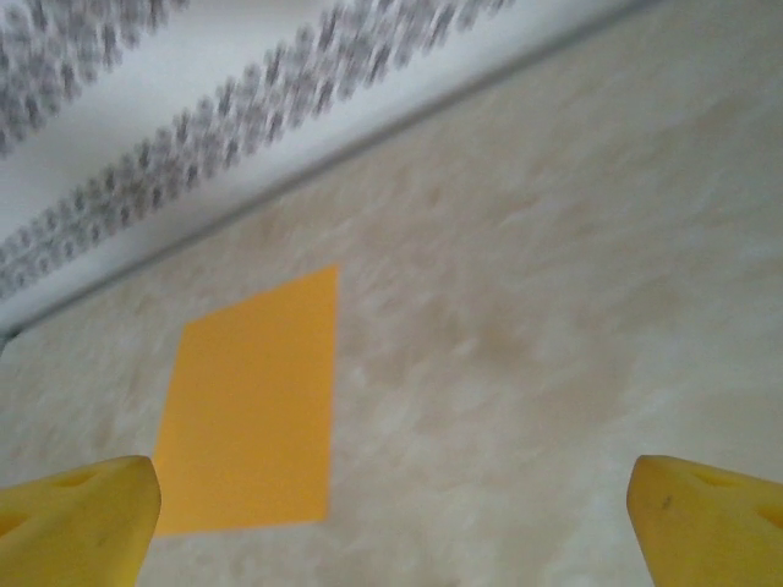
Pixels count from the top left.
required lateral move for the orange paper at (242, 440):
Left.
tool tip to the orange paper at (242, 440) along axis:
8 inches.
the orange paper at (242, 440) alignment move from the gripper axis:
Left by 4 inches, then down by 7 inches.
